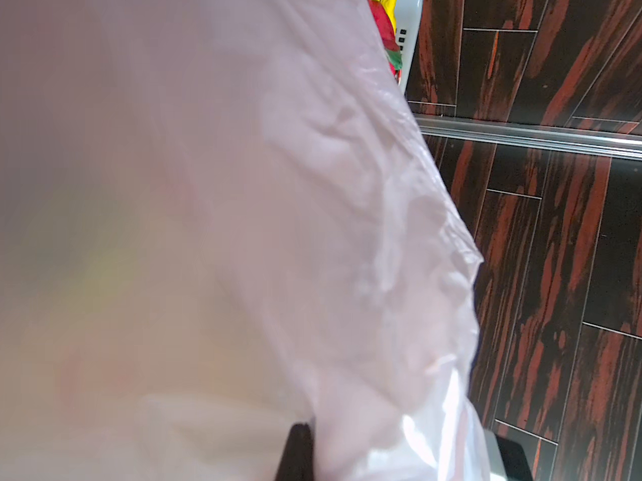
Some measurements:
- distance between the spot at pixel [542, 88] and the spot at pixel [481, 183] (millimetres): 209
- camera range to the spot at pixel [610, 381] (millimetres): 651
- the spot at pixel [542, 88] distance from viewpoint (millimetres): 652
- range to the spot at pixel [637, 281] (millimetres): 674
